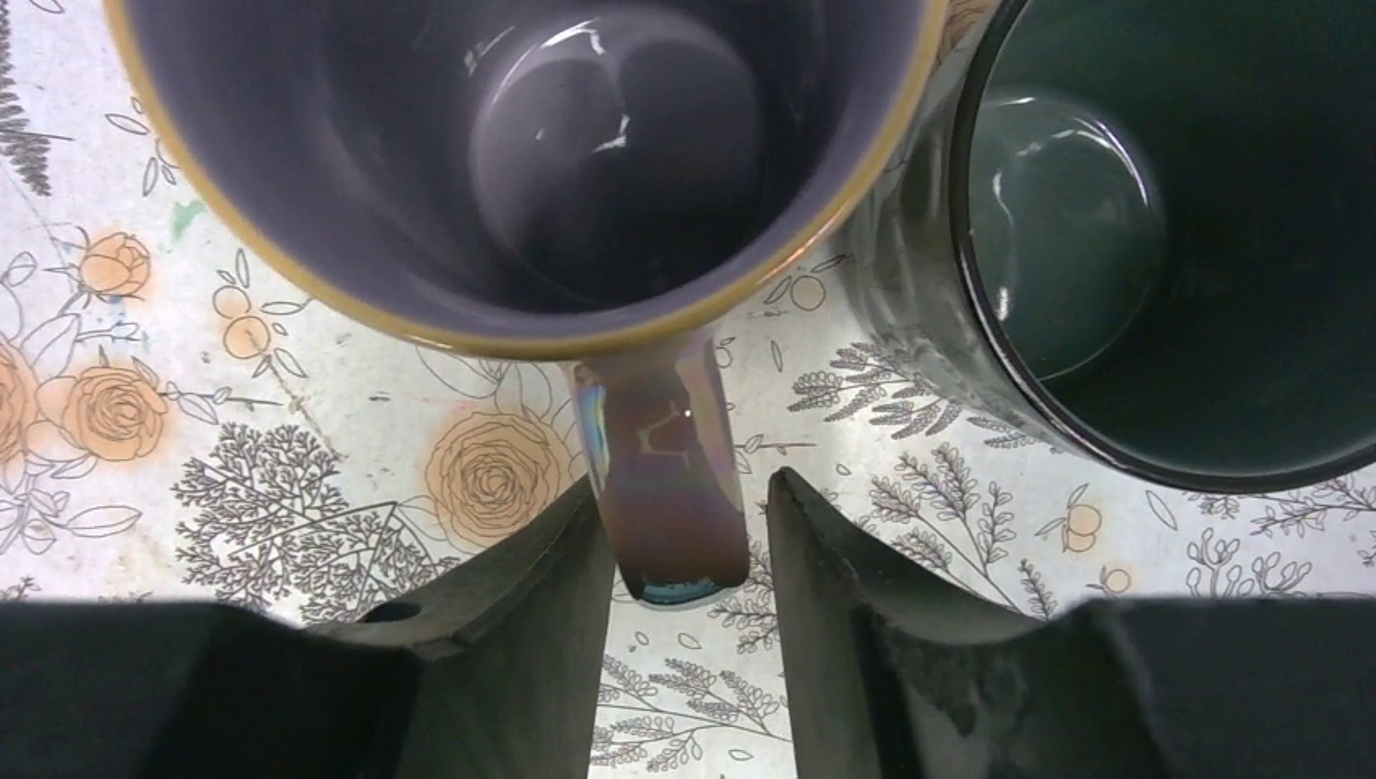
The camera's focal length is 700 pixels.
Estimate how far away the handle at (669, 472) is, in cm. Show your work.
Actual size ≈ 1.8 cm
Edge pixels: (594, 489), (732, 458)
Size in pixels = sqrt((732 - 594)^2 + (489 - 458)^2) = 141 px
Depth = focal length * actual size / size in pixels = 700 * 1.8 / 141 = 8.9 cm
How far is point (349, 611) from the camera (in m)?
0.195
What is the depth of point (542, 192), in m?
0.174
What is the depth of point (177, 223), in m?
0.184
